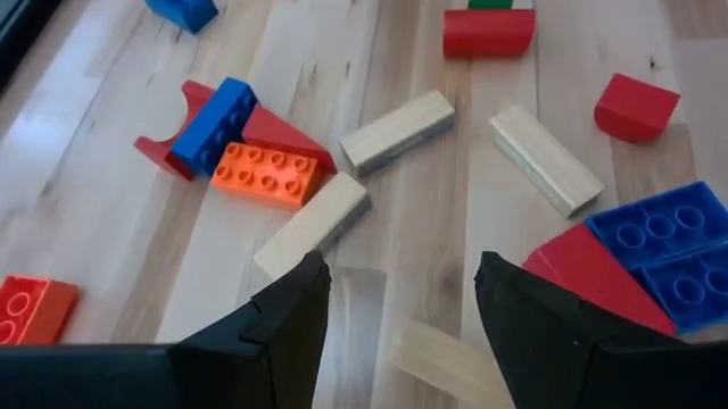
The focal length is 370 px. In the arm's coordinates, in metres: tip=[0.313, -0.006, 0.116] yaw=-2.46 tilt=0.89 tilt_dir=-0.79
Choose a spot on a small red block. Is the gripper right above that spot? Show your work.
Small red block: pixel (486, 33)
Where the gripper would land: (410, 338)
Error right in the picture ≈ 0.065 m
Error up in the picture ≈ 0.194 m
Picture right, in the arm's axes = (cos(yaw), sin(yaw)) = (cos(-2.46), sin(-2.46)) = (-0.777, -0.630)
Picture up, in the arm's axes = (-sin(yaw), cos(yaw)) = (0.630, -0.777)
Move = error right * picture right + error up * picture up = 0.065 * (-0.777, -0.630) + 0.194 * (0.630, -0.777) = (0.072, -0.192) m
New position = tip + move = (0.313, -0.006) + (0.072, -0.192) = (0.385, -0.198) m
Distance to move = sqrt(0.072^2 + (-0.192)^2) = 0.205 m
Lined up (within 0.02 m)? 0.205 >= 0.02, so no
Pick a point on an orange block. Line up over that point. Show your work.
Orange block: pixel (274, 176)
Where the gripper would land: (410, 338)
Error right in the picture ≈ -0.077 m
Error up in the picture ≈ 0.094 m
Picture right, in the arm's axes = (cos(yaw), sin(yaw)) = (cos(-2.46), sin(-2.46)) = (-0.777, -0.630)
Picture up, in the arm's axes = (-sin(yaw), cos(yaw)) = (0.630, -0.777)
Move = error right * picture right + error up * picture up = -0.077 * (-0.777, -0.630) + 0.094 * (0.630, -0.777) = (0.119, -0.025) m
New position = tip + move = (0.313, -0.006) + (0.119, -0.025) = (0.432, -0.031) m
Distance to move = sqrt(0.119^2 + (-0.025)^2) = 0.122 m
Lined up already (within 0.02 m)? 0.122 >= 0.02, so no
